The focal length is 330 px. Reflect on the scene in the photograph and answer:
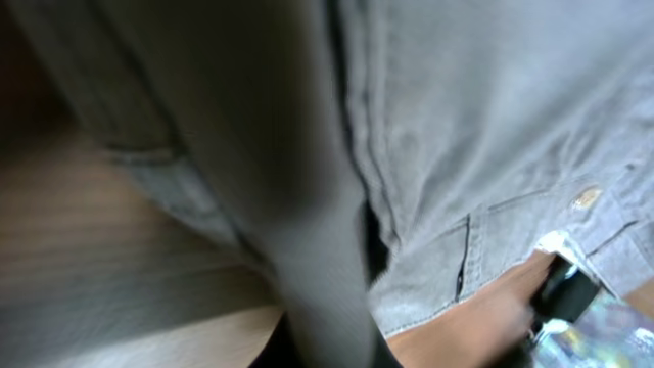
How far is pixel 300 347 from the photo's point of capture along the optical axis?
0.06m
